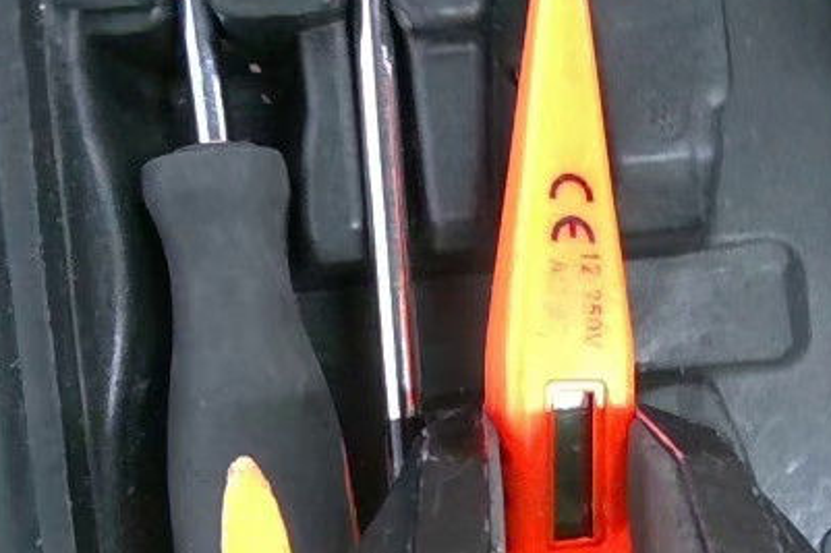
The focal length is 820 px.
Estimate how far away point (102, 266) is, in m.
0.10
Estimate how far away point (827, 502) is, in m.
0.12
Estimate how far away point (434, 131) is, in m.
0.11
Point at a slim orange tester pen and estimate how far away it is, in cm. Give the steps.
Pixel: (558, 411)
Endpoints: (485, 369), (633, 369)
Size in pixels = 633 - 485 = 148 px
Real size ≈ 1.7 cm
Distance = focal length × real size / size in pixels = 820 × 1.7 / 148 = 9.4 cm
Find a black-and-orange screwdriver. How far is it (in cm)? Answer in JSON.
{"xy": [245, 512], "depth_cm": 10.0}
